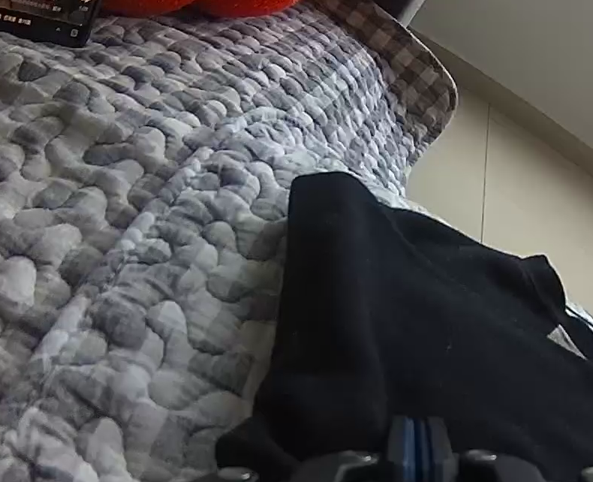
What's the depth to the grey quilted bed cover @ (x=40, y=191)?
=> ~219 millimeters
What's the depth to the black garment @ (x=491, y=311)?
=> ~230 millimeters
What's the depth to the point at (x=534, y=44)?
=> ~1956 millimeters
